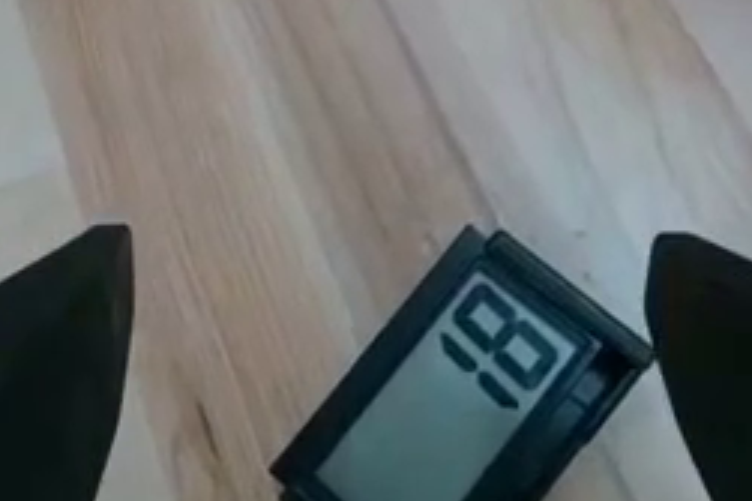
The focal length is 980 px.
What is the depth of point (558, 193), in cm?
19.4
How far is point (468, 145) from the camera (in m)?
0.20
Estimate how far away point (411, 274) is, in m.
0.19
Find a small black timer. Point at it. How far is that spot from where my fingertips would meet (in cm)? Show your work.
Where the fingertips would meet: at (399, 273), depth ≈ 10.9 cm
Small black timer: at (465, 424), depth ≈ 16.9 cm
Forward = object depth - fingertip depth = 16.9 - 10.9 = 6.0 cm
Right of the fingertips ≈ 1.7 cm
Down from the fingertips ≈ 3.6 cm
Straight-line distance = √(forward² + right² + down²) = √(6.0² + 1.7² + 3.6²) = 7.2 cm
